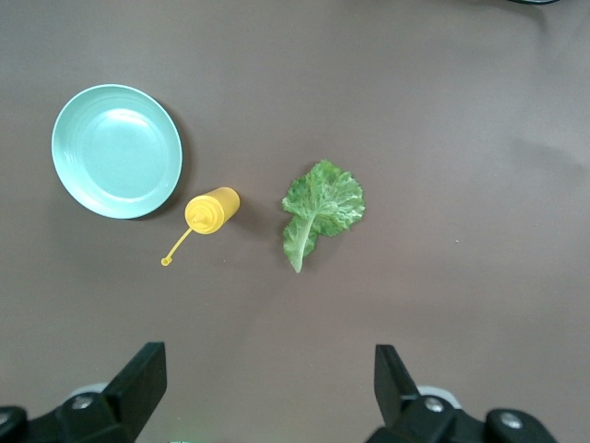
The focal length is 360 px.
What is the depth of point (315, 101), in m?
0.541
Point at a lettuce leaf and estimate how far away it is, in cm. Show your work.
Pixel: (324, 202)
Edges: (284, 237), (352, 178)
Apparent size = sqrt((352 - 284)^2 + (237 - 178)^2) = 90 px
Real size: about 14.0 cm
Distance from the camera = focal length * real size / apparent size = 360 * 14.0 / 90 = 56.0 cm
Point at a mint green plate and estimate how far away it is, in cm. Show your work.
Pixel: (115, 140)
Edges: (117, 85), (117, 218)
Apparent size = 218 - 85 = 133 px
Real size: about 19.9 cm
Distance from the camera = focal length * real size / apparent size = 360 * 19.9 / 133 = 53.9 cm
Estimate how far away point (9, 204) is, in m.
0.579
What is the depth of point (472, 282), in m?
0.588
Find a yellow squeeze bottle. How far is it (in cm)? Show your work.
Pixel: (209, 209)
Edges: (185, 208), (203, 234)
Apparent size = sqrt((203 - 185)^2 + (234 - 208)^2) = 32 px
Real size: about 3.7 cm
Distance from the camera = focal length * real size / apparent size = 360 * 3.7 / 32 = 41.6 cm
